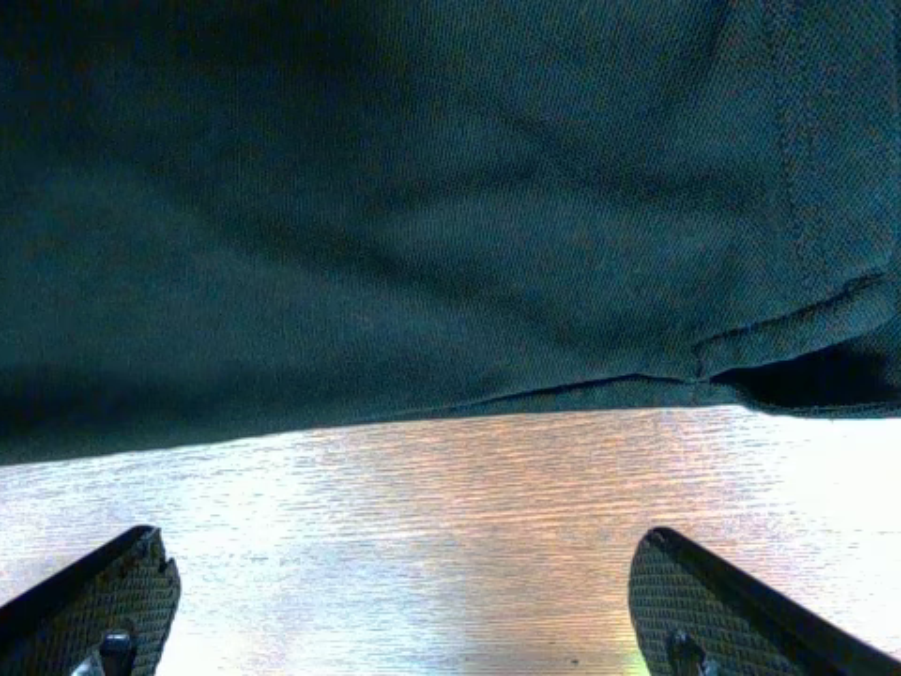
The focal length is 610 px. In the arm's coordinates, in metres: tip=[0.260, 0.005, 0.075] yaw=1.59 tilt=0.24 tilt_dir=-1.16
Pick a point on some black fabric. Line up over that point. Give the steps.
Black fabric: pixel (211, 222)
Going straight down, the gripper lands at: (470, 316)
Offset right in the image ~ -0.075 m
Offset up in the image ~ 0.019 m
Image right, in the arm's axes = (cos(yaw), sin(yaw)) = (cos(1.59), sin(1.59)) = (-0.019, 1.000)
Image up, in the arm's axes = (-sin(yaw), cos(yaw)) = (-1.000, -0.019)
Move = offset right * image right + offset up * image up = -0.075 * (-0.019, 1.000) + 0.019 * (-1.000, -0.019) = (-0.018, -0.075) m
New position = tip + move = (0.260, 0.005) + (-0.018, -0.075) = (0.242, -0.070) m
Length of the move = sqrt((-0.018)**2 + (-0.075)**2) = 0.077 m
Lined up to begin with (within 0.02 m)? 0.077 >= 0.02, so no
